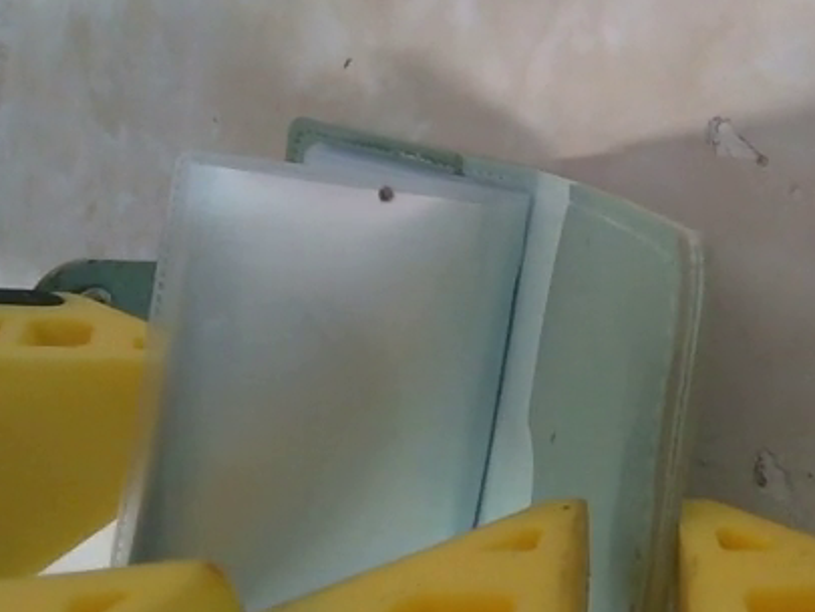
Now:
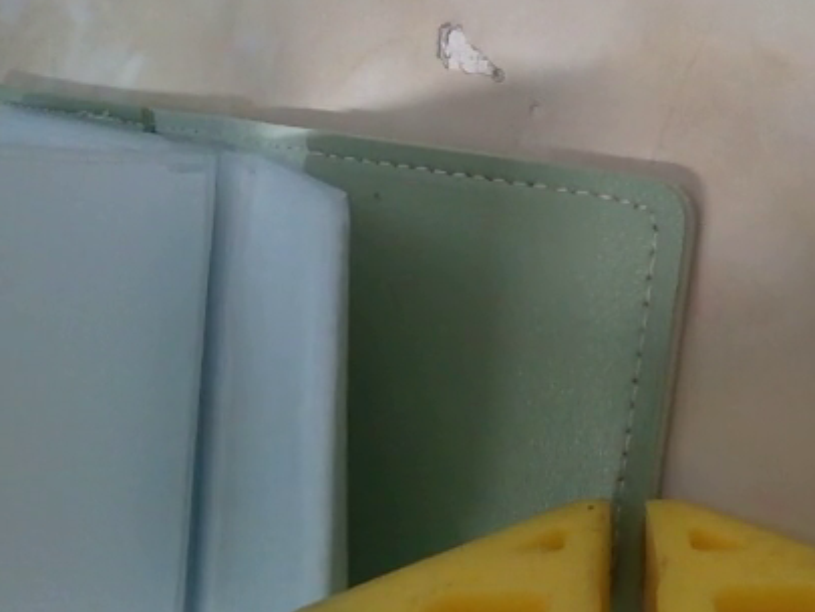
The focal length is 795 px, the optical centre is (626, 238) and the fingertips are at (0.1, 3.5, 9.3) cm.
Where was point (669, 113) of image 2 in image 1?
out of view
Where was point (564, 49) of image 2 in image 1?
out of view
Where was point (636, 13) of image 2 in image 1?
out of view
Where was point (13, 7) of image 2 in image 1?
[308, 76]
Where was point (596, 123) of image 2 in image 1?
out of view
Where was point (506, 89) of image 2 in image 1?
[768, 173]
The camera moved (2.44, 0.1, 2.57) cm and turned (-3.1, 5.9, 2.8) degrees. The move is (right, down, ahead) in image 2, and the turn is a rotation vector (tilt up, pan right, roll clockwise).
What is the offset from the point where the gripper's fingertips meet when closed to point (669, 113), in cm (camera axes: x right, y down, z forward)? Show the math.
Match in image 1: out of view, so can't triangulate
Depth by eye ≈ 9.0 cm
Right of the camera = (x − centre x) × depth ÷ focal length = (669 − 626) × 9.0 ÷ 795 = 0.5 cm
Down from the camera = (y − centre y) × depth ÷ focal length = (113 − 238) × 9.0 ÷ 795 = -1.4 cm
From the fingertips = (right, down, depth) − fingertips = (0.5, -1.4, 9.0) − (0.1, 3.5, 9.3) = (0.4, -4.9, -0.3) cm
Would the fingertips close on that exact spot? no
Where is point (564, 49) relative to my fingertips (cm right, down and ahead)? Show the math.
Match in image 1: out of view, so can't triangulate
Depth by eye ≈ 9.7 cm
Right of the camera = (x − centre x) × depth ÷ focal length = (564 − 626) × 9.7 ÷ 795 = -0.8 cm
Down from the camera = (y − centre y) × depth ÷ focal length = (49 − 238) × 9.7 ÷ 795 = -2.3 cm
From the fingertips = (right, down, depth) − fingertips = (-0.8, -2.3, 9.7) − (0.1, 3.5, 9.3) = (-0.9, -5.8, 0.4) cm
Would the fingertips close on that exact spot? no
